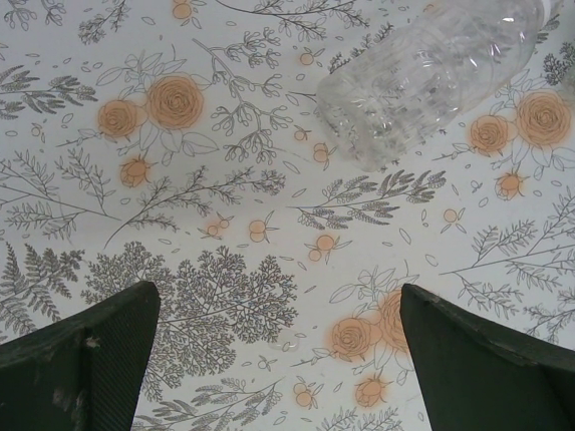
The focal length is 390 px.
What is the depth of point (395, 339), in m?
0.27
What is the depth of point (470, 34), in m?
0.28
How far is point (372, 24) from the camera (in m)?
0.28
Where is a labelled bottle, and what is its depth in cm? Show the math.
Location: (440, 65)
Endpoints: (414, 21), (473, 107)
Size in the image = sqrt((473 - 414)**2 + (107 - 21)**2) = 104 px
Actual size ~ 7.5 cm
Distance from the camera = focal length * actual size / size in the image = 390 * 7.5 / 104 = 28.1 cm
